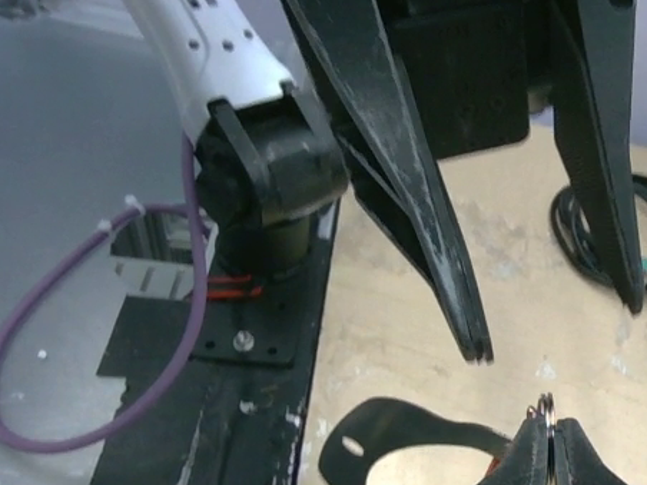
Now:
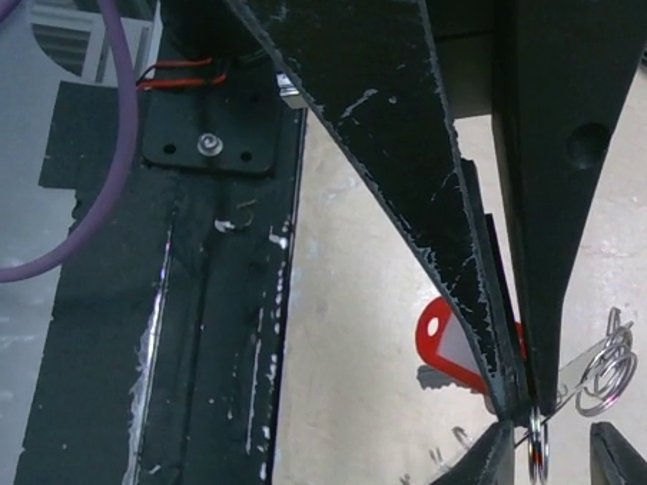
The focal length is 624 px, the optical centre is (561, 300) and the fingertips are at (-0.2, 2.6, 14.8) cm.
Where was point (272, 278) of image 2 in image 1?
[286, 451]
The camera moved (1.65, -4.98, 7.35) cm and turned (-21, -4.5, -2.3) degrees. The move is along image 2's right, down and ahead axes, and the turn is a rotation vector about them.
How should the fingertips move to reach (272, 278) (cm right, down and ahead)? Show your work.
Same point in image 1: (286, 451)
Lens distortion: small
Without the rotation = (286, 451) rotated by (21, 4.5, 2.3) degrees = (346, 208)
Disparity in x = 346 − 272 = 74 px
Pixels from centre = 346 − 561 = -215 px
Depth = (focal length × move right − pixels from centre × move ahead) / disparity = (624 × 1.65 − (-215) × 7.35) / 74 = (1029.6 − (-1580.25)) / 74 = 2609.85 / 74 = 35.3 cm
Right of the camera ≈ -16.5 cm
Down from the camera ≈ -1.3 cm
From the fingertips = (right, down, depth) − fingertips = (-16.5, -1.3, 35.3) − (-0.2, 2.6, 14.8) = (-16.3, -3.9, 20.5) cm
Between the fingers? no
